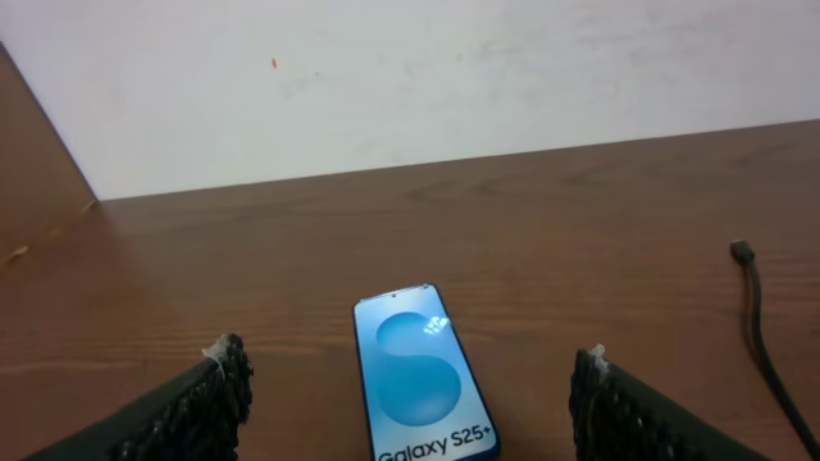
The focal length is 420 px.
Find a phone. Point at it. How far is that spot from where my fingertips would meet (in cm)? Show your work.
Where the fingertips would meet: at (409, 378), depth ~ 9.5 cm
Phone: at (431, 424), depth ~ 25.1 cm
Forward = object depth - fingertip depth = 25.1 - 9.5 = 15.6 cm
Right of the fingertips ~ 1.1 cm
Down from the fingertips ~ 8.4 cm
Distance = sqrt(forward**2 + right**2 + down**2) = sqrt(15.6**2 + 1.1**2 + 8.4**2) = 17.8 cm
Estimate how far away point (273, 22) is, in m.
0.519
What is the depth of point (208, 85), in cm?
56.1
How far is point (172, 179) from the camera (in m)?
0.634
